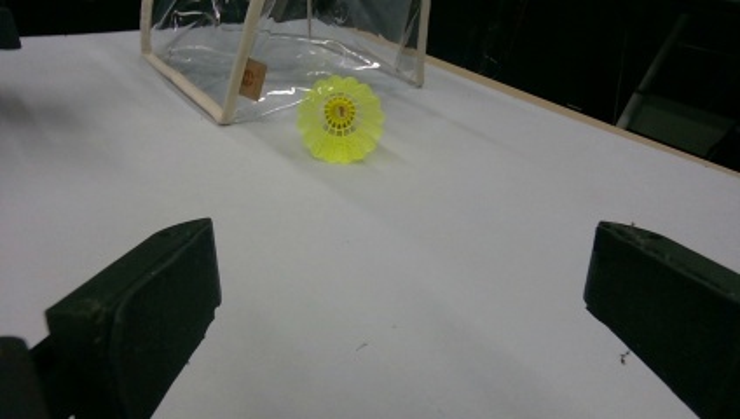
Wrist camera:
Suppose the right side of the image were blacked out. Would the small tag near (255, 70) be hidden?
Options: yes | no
no
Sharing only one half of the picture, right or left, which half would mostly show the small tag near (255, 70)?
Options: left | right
left
